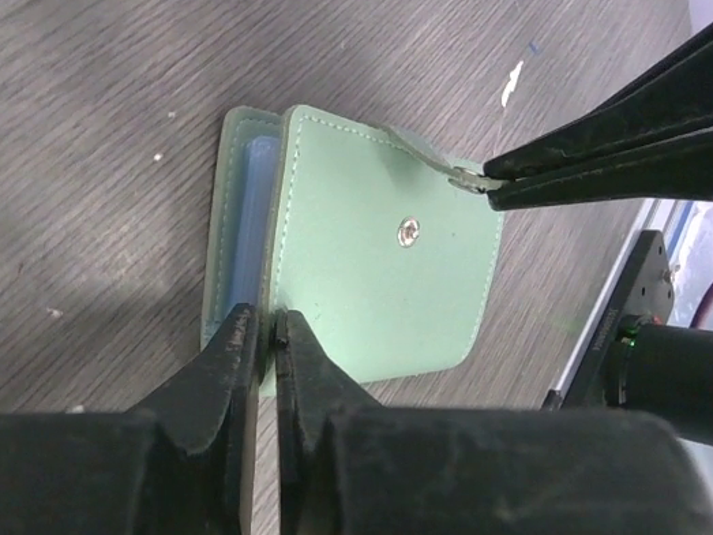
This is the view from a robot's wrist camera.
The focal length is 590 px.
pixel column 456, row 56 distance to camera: 23.9 cm.
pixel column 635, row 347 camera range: 36.0 cm.
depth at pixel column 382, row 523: 3.1 cm.
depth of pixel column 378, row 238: 16.9 cm.
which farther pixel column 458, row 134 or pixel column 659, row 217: Pixel column 659, row 217.
